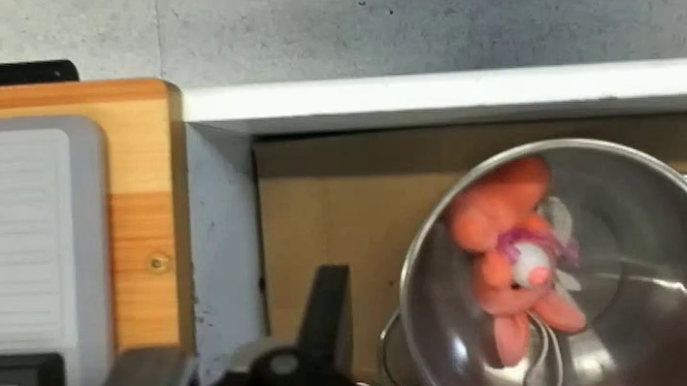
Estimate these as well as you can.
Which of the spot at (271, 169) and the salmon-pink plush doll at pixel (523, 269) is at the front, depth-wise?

salmon-pink plush doll at pixel (523, 269)

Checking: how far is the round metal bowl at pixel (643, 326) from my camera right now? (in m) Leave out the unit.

0.280

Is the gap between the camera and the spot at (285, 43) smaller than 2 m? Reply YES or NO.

YES

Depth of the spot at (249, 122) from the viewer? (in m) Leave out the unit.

0.264

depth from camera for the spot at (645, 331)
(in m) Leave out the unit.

0.279

